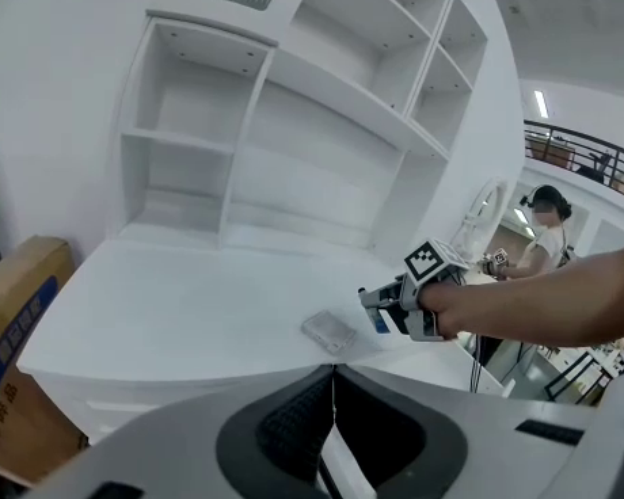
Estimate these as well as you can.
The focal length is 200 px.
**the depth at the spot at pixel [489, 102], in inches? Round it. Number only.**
36

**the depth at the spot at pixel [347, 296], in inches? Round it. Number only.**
20

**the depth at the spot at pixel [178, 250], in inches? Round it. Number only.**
18

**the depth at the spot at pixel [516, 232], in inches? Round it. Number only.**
120

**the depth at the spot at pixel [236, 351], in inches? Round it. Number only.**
11

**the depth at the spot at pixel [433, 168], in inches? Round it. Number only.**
29

